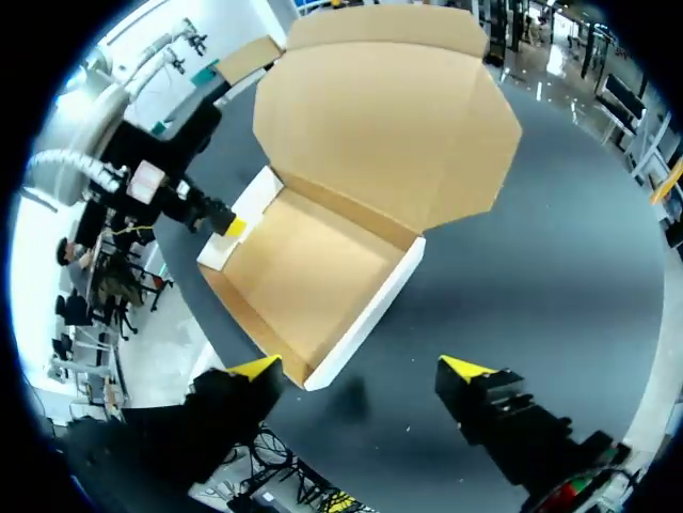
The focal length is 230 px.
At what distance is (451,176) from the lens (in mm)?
123

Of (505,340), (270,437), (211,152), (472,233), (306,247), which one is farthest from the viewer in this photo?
(270,437)

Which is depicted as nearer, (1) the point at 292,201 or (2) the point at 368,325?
(2) the point at 368,325

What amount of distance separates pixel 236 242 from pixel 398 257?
0.652 ft

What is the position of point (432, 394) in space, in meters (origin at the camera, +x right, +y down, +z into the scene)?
(0.065, 0.103, 0.164)

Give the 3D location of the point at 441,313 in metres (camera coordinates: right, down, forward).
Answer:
(0.073, 0.034, 0.183)

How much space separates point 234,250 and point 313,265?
12.1 centimetres

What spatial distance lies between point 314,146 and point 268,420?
0.277 meters

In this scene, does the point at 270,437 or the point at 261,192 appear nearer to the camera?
the point at 261,192

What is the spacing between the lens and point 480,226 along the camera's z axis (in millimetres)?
197

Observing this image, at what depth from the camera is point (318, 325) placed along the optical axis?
203 mm

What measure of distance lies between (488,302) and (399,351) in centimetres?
9.1

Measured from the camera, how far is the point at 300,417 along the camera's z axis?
0.593 ft

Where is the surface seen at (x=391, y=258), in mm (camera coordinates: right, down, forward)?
(32, -15, 207)

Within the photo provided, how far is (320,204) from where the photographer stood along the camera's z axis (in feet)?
0.797

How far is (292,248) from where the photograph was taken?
0.770 ft

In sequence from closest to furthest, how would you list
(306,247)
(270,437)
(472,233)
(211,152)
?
(472,233) → (306,247) → (211,152) → (270,437)

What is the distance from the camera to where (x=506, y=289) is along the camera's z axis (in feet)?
0.574

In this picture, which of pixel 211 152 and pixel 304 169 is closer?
pixel 304 169

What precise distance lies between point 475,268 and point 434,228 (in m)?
0.056

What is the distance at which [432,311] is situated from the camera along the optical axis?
185 millimetres

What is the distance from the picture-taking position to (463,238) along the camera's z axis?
198 millimetres

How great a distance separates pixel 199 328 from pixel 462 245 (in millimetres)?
1535
